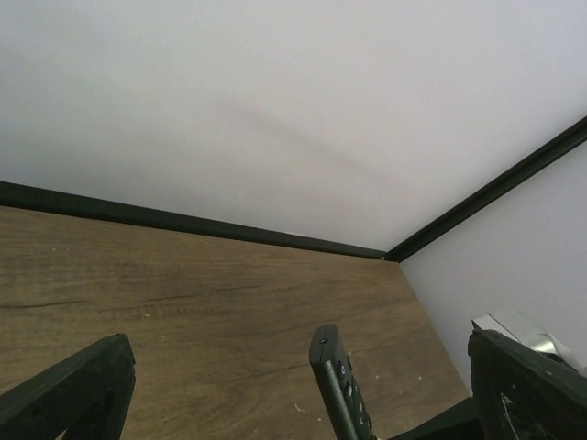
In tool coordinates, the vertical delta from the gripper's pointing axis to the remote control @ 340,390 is 68 millimeters down.
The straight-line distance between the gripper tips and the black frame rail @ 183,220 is 383 millimeters.
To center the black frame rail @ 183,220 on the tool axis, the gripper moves 142 millimeters left and 114 millimeters down.
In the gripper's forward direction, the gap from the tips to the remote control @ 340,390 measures 45 millimeters.
